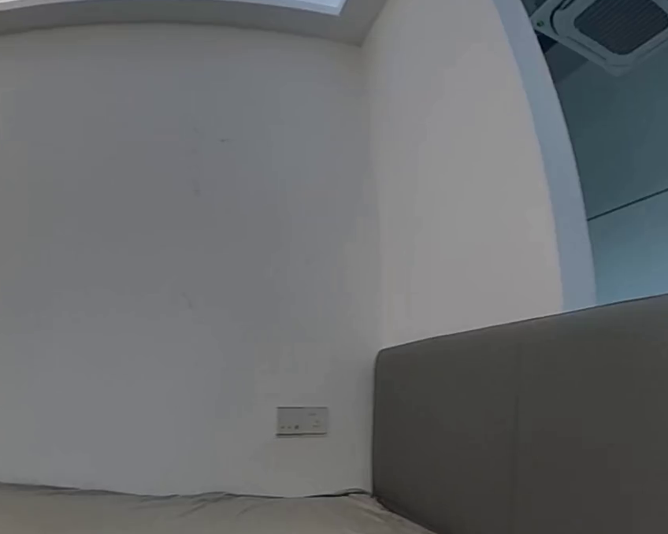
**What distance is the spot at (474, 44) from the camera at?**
roughly 115.6 cm

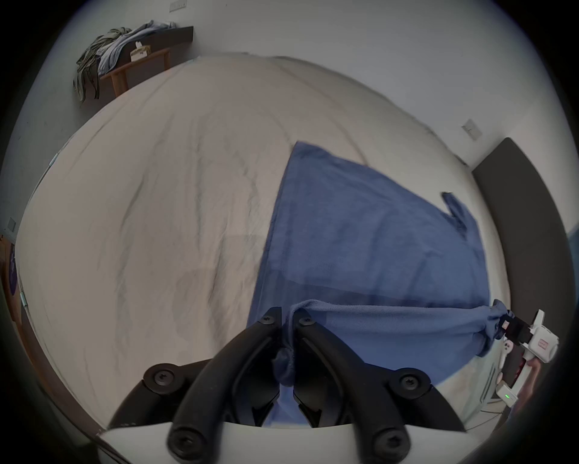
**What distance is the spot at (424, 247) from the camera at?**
roughly 24.8 cm

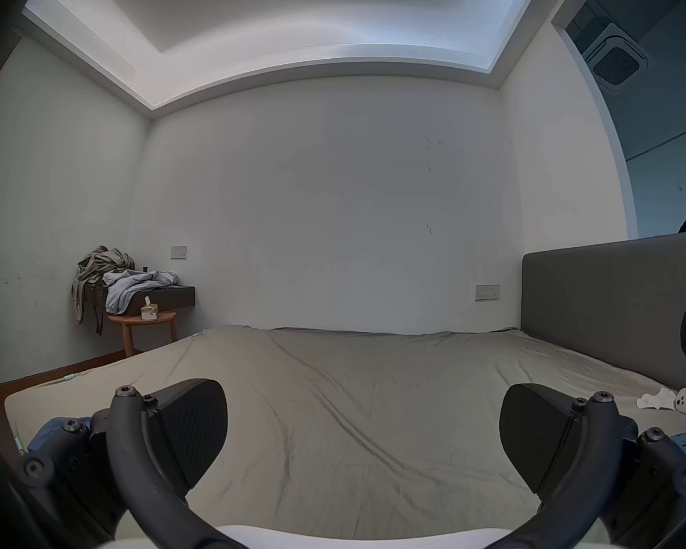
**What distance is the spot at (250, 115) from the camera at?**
roughly 155.1 cm

